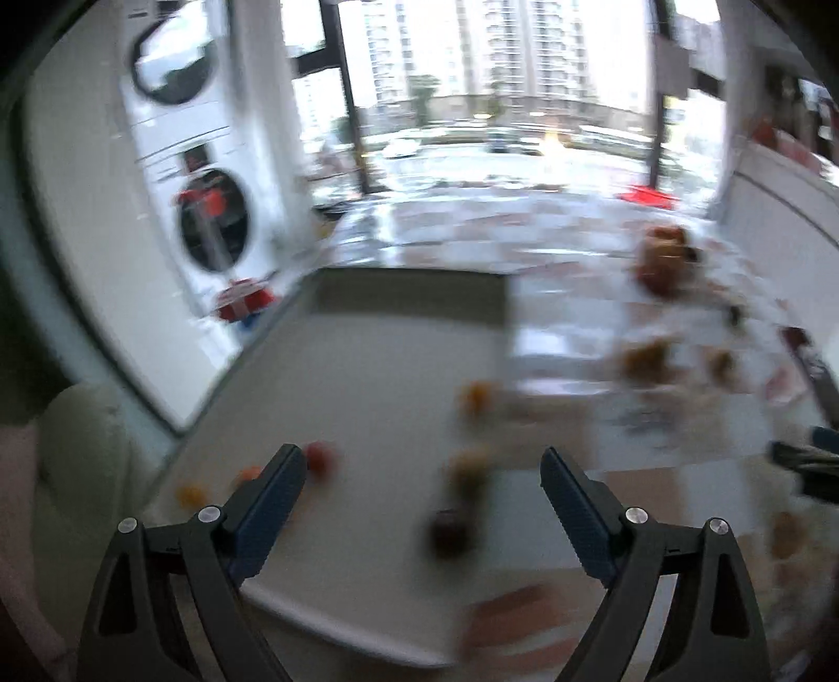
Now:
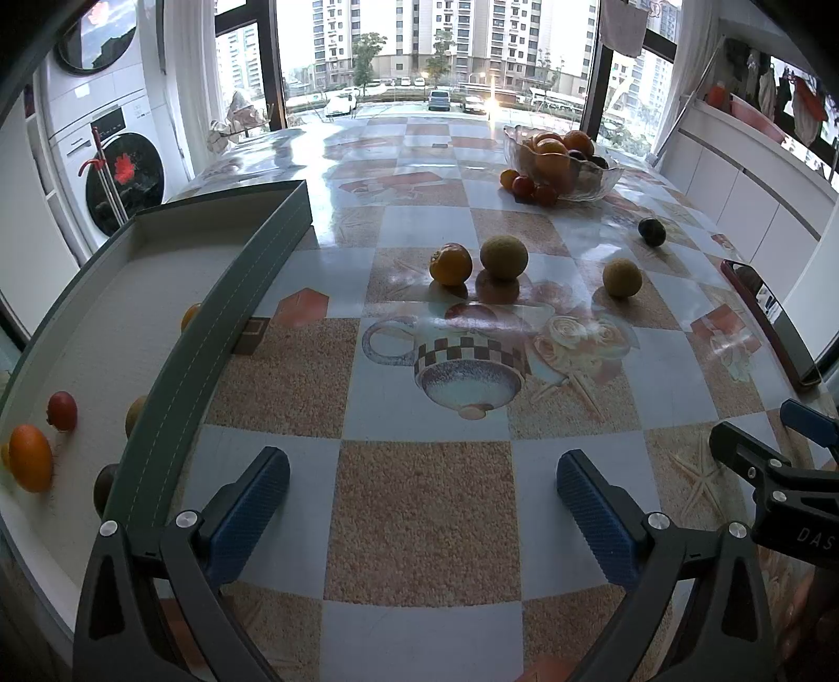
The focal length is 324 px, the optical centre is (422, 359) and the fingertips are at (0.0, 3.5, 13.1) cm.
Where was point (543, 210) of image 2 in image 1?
[663, 300]
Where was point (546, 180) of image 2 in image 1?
[663, 275]
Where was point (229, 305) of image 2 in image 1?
[506, 382]
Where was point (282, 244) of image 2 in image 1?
[507, 330]
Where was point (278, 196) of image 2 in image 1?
[483, 284]
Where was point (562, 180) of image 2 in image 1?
[674, 274]
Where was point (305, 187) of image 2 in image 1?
[510, 281]
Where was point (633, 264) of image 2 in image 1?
[728, 347]
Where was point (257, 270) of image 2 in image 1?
[506, 354]
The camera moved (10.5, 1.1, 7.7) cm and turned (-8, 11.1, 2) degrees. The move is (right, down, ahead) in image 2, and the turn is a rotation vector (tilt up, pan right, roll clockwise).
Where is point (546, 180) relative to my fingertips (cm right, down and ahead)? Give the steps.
Match in image 1: (663, 275)
Lens distortion: too large to triangulate
Depth by eye ≈ 24.5 cm
Right of the camera ≈ 11.1 cm
Down from the camera ≈ -16.2 cm
Offset = (right, down, depth) − fingertips = (11.1, -16.2, 24.5) − (0.0, 3.5, 13.1) = (11.1, -19.7, 11.4) cm
Would closing now pinch that exact spot? no
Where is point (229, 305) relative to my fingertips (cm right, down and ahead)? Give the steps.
Match in image 1: (506, 382)
Lens distortion: too large to triangulate
Depth by eye ≈ 13.6 cm
Right of the camera ≈ -9.4 cm
Down from the camera ≈ -2.6 cm
Offset = (right, down, depth) − fingertips = (-9.4, -2.6, 13.6) − (0.0, 3.5, 13.1) = (-9.4, -6.1, 0.5) cm
Would closing now pinch that exact spot? no
